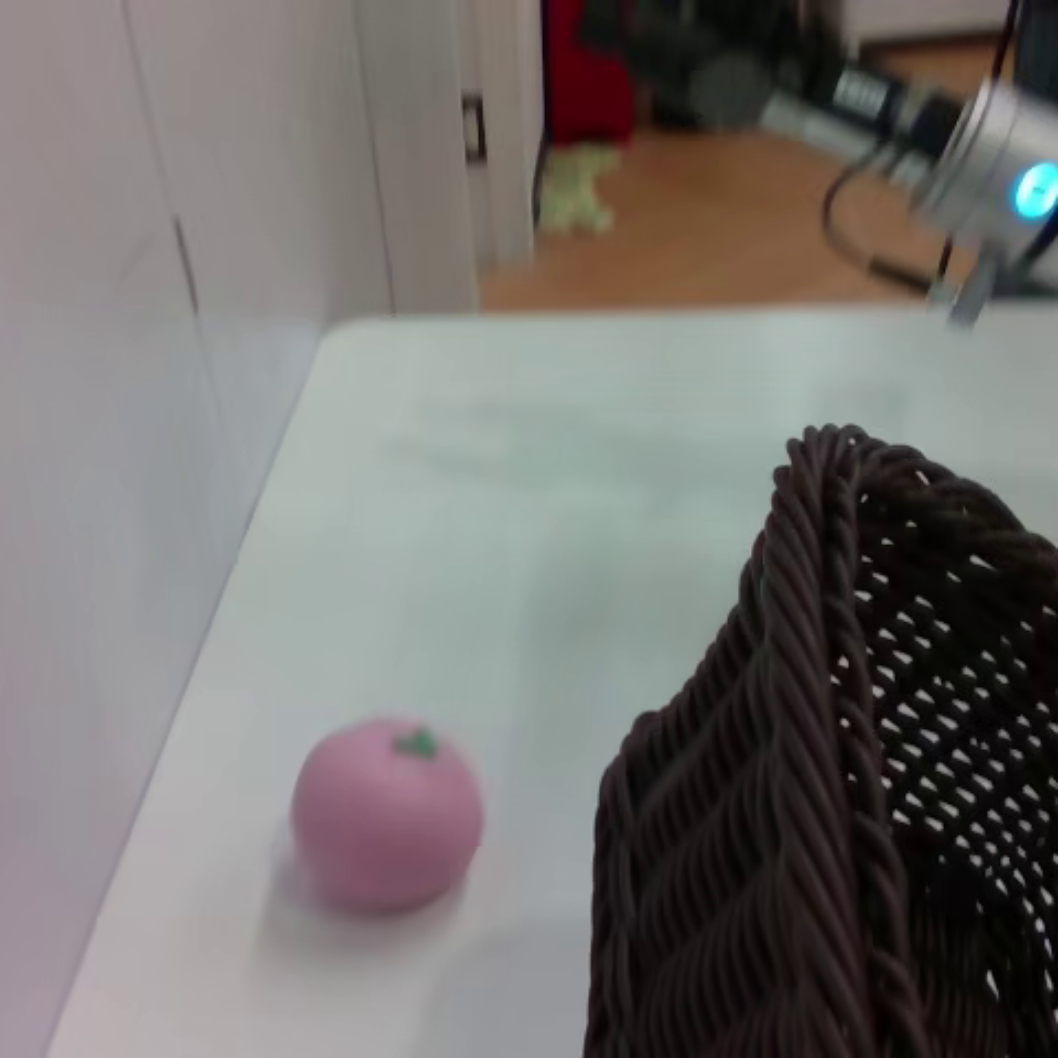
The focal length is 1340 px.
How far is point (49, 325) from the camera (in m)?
0.445
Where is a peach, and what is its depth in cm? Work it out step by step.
Position in the image: (389, 812)
Edge pixels: (387, 717), (387, 913)
Apparent size = 913 − 717 = 196 px
Physical size ≈ 6.5 cm
Depth = focal length × physical size / apparent size = 1340 × 6.5 / 196 = 44.4 cm
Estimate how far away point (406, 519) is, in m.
0.638
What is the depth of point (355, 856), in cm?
43.6
